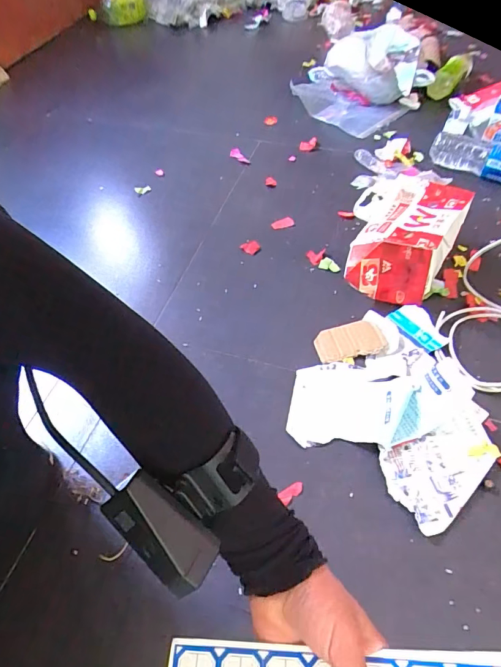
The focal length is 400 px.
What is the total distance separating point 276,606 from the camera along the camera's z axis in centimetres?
26.2

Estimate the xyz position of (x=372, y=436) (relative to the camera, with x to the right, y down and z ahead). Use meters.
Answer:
(0.150, 0.127, 0.500)

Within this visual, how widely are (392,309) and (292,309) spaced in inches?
6.21

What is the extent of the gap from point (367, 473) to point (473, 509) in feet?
0.385

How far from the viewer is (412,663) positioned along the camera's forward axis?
0.244m

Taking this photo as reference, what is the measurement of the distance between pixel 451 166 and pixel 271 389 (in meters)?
0.627

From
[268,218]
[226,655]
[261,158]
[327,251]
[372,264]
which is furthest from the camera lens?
[261,158]

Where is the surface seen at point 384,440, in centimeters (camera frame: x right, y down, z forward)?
(16.4, 13.2, 49.7)

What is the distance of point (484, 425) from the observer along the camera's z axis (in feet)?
1.682

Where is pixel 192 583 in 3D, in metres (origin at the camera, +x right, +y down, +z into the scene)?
(-0.032, 0.138, 0.224)

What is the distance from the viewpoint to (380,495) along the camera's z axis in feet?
1.528

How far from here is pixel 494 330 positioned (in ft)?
1.962

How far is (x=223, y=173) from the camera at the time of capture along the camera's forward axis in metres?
0.882

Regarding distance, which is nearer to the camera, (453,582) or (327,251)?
(453,582)

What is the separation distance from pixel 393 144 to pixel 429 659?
0.896m

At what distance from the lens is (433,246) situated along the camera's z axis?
0.575 m

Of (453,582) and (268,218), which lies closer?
(453,582)

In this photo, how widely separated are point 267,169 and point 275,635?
33.69 inches

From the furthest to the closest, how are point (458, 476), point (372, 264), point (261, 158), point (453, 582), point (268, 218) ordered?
point (261, 158) → point (268, 218) → point (372, 264) → point (458, 476) → point (453, 582)

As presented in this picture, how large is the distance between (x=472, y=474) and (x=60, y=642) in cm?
47.8

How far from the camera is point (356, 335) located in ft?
1.962

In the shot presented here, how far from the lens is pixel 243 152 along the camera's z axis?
0.931 metres
